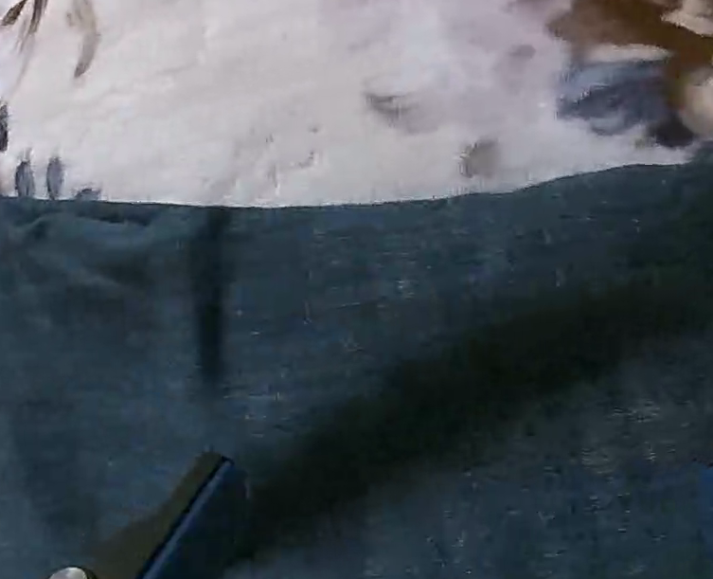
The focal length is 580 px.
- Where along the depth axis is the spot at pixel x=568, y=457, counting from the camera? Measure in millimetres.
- 157mm
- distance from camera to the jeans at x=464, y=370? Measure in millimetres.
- 173mm
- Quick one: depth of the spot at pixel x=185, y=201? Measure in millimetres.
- 232mm
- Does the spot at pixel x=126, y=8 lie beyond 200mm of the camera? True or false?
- true
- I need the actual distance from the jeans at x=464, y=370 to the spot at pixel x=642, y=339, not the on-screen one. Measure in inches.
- 2.2in
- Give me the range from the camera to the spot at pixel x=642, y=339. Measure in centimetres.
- 15.9cm
